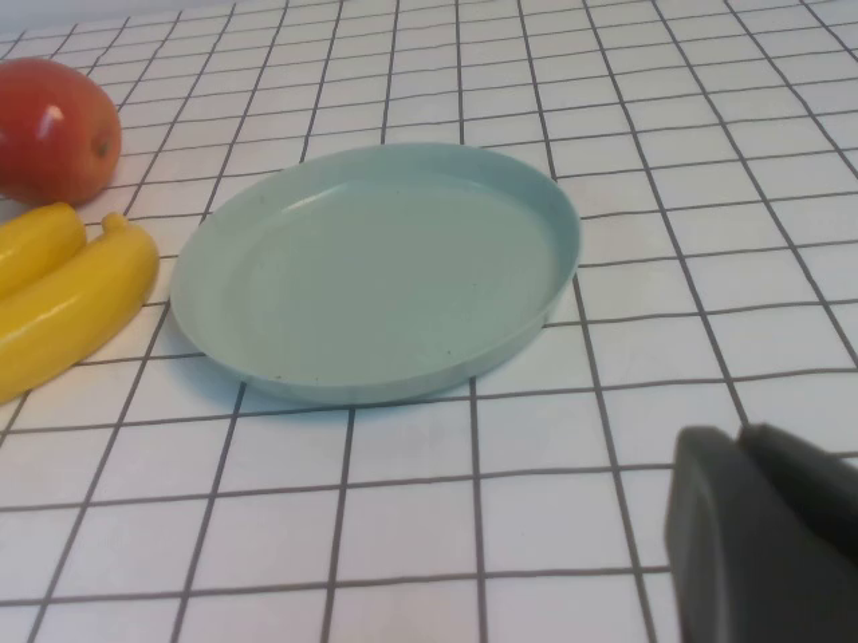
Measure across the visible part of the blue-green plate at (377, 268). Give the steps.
Physical size ~ 18.6 cm
Opposite edges: (171, 285), (576, 264)
Size in pixels = sqrt((576 - 171)**2 + (285 - 264)**2) = 406 px
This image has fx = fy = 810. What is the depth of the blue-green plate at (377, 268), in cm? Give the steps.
Depth = focal length * physical size / size in pixels = 810 * 18.6 / 406 = 37.1 cm
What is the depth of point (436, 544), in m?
0.274
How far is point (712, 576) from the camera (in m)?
0.100
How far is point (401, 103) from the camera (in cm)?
53.3
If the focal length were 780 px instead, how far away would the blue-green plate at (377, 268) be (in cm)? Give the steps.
Depth = focal length * physical size / size in pixels = 780 * 18.6 / 406 = 35.7 cm
